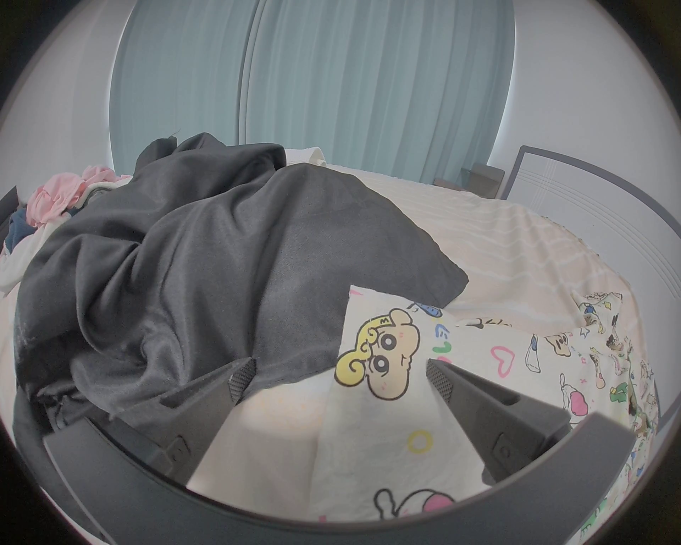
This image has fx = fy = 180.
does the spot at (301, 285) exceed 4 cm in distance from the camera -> Yep
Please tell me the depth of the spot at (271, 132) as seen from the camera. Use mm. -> About 945 mm
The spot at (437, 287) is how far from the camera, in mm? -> About 134 mm
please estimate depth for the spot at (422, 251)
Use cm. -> About 15.5 cm
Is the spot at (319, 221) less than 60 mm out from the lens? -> Nope
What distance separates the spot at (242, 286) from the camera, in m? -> About 0.070 m
